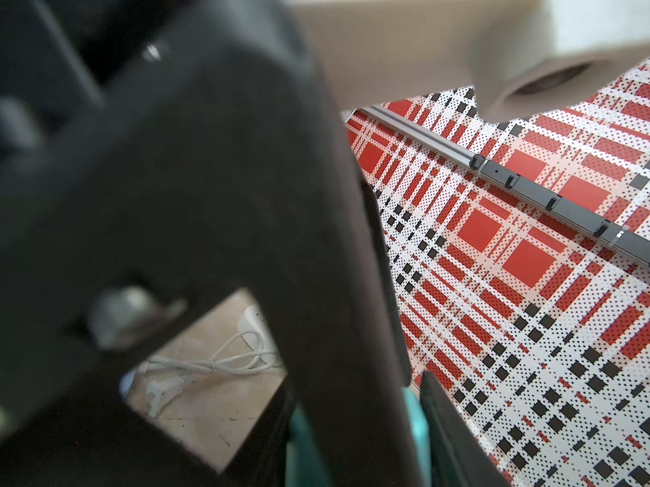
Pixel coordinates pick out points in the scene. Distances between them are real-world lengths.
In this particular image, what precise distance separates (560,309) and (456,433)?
0.593m

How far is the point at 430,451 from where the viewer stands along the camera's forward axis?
0.074 m

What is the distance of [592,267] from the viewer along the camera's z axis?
0.451 meters

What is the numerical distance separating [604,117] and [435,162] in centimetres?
32.2

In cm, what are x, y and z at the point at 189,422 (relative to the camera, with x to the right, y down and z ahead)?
(-13.5, 17.1, 29.8)

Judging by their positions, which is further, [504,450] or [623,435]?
[504,450]

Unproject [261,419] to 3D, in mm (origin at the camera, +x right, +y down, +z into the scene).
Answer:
(-16, 43, 75)

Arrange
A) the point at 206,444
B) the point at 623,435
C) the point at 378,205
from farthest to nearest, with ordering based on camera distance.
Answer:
1. the point at 378,205
2. the point at 623,435
3. the point at 206,444

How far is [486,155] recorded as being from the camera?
1.918 feet

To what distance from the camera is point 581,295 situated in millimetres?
459

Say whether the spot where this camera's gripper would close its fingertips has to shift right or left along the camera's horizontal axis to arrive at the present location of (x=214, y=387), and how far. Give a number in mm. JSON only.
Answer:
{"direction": "left", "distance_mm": 138}

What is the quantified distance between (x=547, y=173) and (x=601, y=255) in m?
0.172

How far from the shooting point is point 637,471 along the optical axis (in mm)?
395

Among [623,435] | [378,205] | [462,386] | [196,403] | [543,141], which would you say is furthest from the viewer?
[378,205]

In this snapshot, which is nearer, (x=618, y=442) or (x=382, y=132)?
(x=618, y=442)

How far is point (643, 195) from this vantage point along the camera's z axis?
412 millimetres

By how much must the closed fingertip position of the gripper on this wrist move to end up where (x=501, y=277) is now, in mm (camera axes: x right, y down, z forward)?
(372, 19, 454)

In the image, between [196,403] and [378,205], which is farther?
[378,205]

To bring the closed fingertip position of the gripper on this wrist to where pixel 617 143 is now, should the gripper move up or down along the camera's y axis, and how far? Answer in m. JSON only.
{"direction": "up", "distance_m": 0.221}

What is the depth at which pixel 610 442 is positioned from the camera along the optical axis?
1.373 ft

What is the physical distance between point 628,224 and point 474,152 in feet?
1.003

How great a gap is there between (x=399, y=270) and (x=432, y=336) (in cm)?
16.8

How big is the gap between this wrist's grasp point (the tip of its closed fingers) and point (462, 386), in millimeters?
623

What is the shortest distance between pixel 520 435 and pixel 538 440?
0.031 m

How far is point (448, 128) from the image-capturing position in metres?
0.646

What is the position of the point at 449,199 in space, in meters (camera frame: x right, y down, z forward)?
(0.305, -0.102, 0.633)

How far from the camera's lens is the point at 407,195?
705 millimetres
